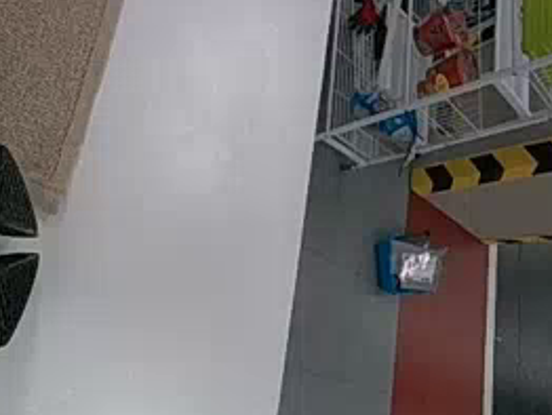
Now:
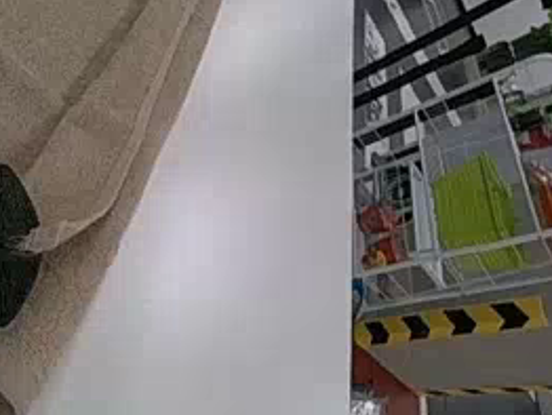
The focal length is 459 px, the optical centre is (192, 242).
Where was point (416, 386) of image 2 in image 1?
[484, 235]
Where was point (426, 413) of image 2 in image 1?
[496, 263]
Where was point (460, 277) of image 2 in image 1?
[549, 95]
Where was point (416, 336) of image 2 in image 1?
[486, 178]
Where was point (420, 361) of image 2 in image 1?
[491, 207]
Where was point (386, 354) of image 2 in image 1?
[449, 202]
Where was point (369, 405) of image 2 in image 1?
[424, 257]
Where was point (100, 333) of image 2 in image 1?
out of view
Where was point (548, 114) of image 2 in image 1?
out of view
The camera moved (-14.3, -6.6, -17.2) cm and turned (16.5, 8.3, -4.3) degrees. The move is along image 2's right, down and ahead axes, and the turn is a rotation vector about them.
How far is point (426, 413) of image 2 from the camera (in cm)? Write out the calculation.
Match in image 1: (496, 263)
Lens distortion: small
Corrected for the turn = (496, 263) rotated by (-16.5, -8.3, 4.3) degrees = (416, 414)
Disparity in x = 416 - 426 = -10 px
Pixels from centre = 416 - 192 = 224 px
Depth = (focal length · move right - pixels from centre · move ahead) / disparity = (459 · (-14.3) - 224 · (-17.2)) / (-10) = (-6563.7 - (-3852.8)) / (-10) = -2710.9 / (-10) = 271.1 cm
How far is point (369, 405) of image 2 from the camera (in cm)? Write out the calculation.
Match in image 1: (424, 257)
Lens distortion: small
Corrected for the turn = (424, 257) rotated by (-16.5, -8.3, 4.3) degrees = (349, 405)
Disparity in x = 349 - 369 = -20 px
Pixels from centre = 349 - 192 = 157 px
Depth = (focal length · move right - pixels from centre · move ahead) / disparity = (459 · (-14.3) - 157 · (-17.2)) / (-20) = (-6563.7 - (-2700.4)) / (-20) = -3863.3 / (-20) = 193.2 cm
